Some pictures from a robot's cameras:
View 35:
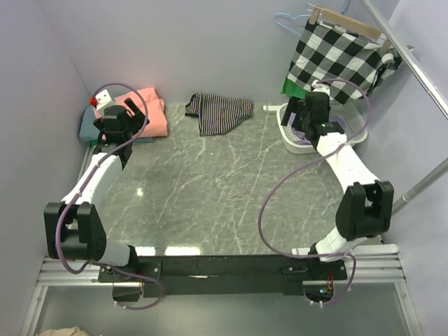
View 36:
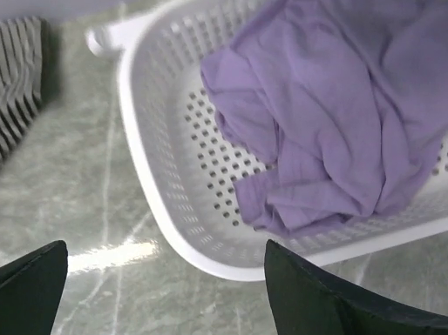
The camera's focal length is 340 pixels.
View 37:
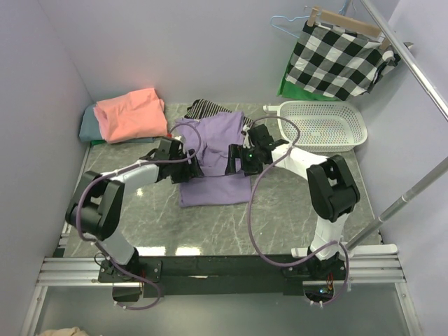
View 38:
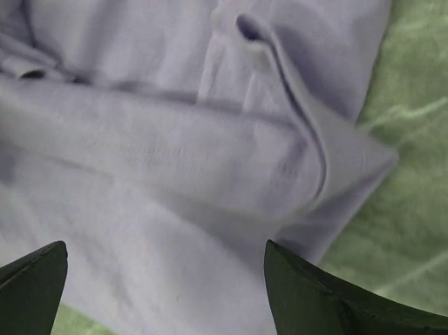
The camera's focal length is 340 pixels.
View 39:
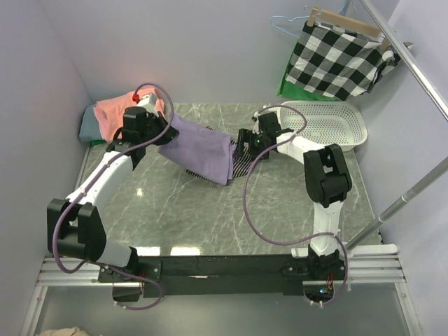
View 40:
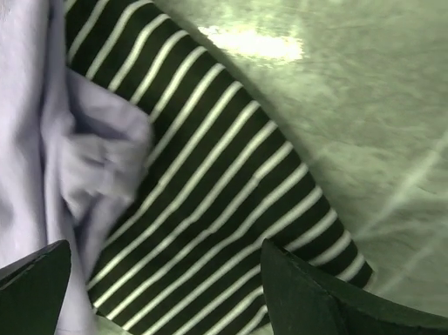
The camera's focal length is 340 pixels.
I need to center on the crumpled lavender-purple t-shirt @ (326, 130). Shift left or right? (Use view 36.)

My answer: right.

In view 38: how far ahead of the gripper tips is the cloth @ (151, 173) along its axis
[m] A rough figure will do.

It's 0.03 metres.

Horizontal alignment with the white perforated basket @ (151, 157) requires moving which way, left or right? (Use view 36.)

Left, judging by the image.

